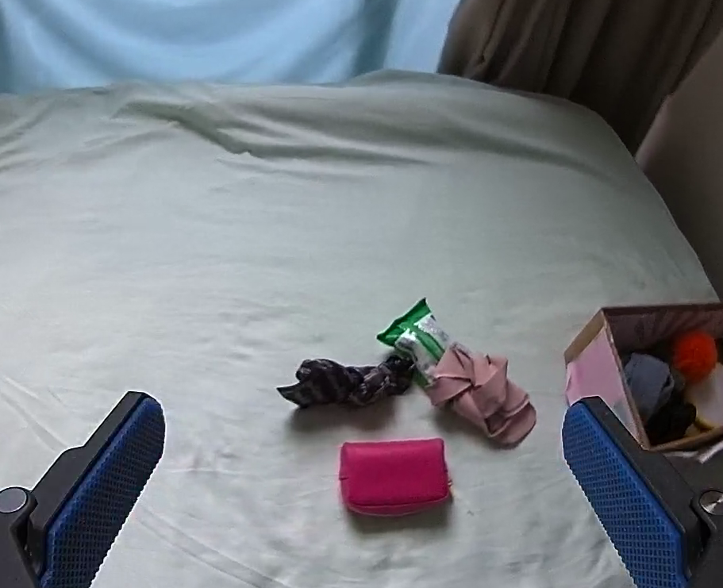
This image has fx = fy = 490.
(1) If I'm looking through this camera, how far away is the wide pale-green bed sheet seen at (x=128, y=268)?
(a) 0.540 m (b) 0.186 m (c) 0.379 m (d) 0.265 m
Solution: a
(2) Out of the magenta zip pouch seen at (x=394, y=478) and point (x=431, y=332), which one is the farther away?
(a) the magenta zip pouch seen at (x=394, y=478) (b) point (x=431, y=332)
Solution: b
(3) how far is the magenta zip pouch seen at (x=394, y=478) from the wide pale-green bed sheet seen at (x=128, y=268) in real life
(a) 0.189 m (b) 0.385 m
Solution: b
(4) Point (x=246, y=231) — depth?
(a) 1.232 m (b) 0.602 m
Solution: b
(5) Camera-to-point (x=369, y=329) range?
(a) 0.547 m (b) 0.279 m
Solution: a
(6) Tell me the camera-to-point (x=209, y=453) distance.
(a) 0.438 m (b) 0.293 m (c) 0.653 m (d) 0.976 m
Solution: a
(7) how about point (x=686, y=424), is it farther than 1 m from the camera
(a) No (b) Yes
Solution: a
